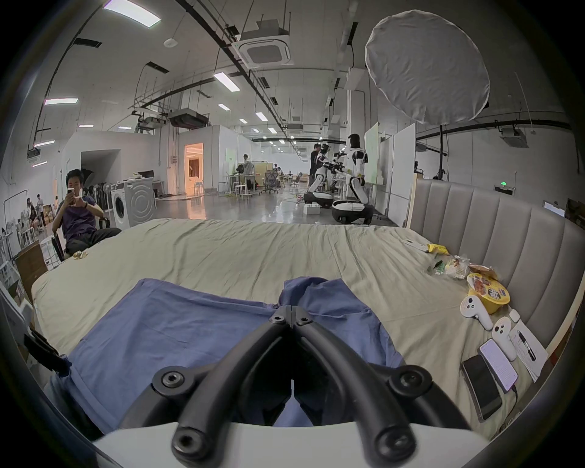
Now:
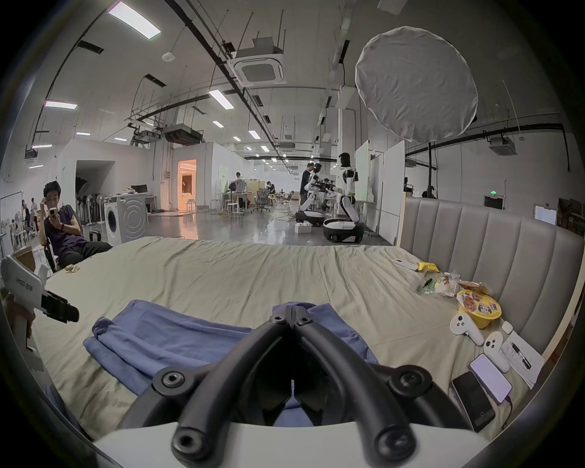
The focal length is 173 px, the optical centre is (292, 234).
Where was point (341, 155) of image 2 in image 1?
[350, 136]
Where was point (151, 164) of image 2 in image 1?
[157, 150]
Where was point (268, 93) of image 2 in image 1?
[274, 75]
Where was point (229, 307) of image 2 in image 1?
[240, 282]
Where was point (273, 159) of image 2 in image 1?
[281, 141]
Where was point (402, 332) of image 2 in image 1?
[414, 311]
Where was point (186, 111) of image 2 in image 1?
[190, 95]
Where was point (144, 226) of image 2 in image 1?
[152, 210]
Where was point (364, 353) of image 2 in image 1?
[377, 331]
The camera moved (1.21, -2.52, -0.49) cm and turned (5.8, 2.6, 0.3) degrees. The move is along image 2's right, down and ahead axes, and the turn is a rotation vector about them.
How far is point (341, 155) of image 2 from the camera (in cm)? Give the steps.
Same point in image 1: (350, 136)
Lens distortion: too large to triangulate
Estimated depth ≈ 271.1 cm
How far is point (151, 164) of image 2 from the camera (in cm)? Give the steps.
Same point in image 1: (157, 150)
Lens distortion: too large to triangulate
Estimated depth ≈ 525.8 cm
